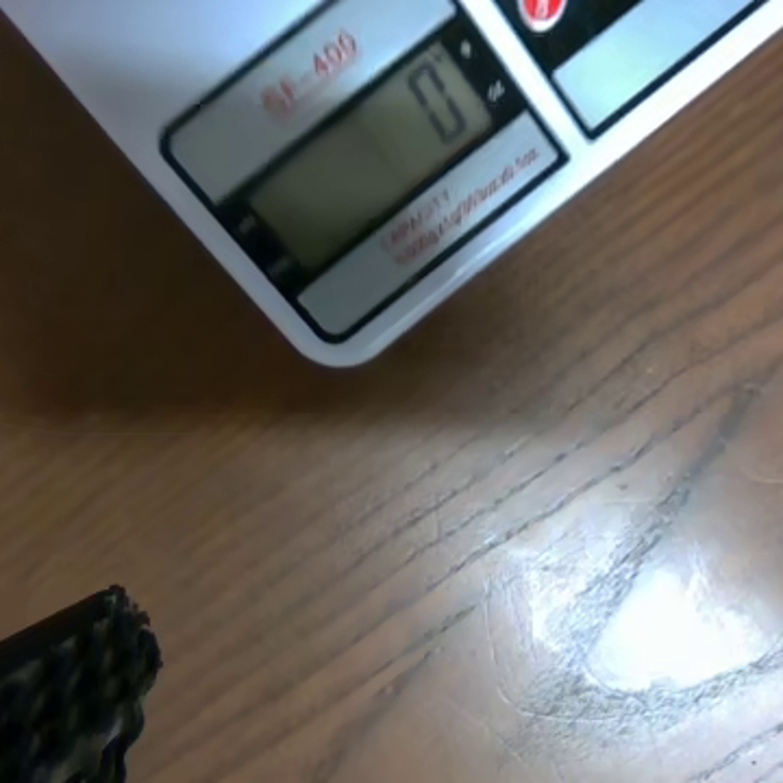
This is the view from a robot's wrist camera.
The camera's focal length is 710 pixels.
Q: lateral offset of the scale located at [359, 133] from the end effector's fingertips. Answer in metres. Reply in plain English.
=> 0.025 m to the left to line up with the scale.
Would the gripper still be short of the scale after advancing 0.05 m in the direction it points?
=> Yes
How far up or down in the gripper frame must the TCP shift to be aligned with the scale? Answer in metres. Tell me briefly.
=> I'd say 0.056 m up.
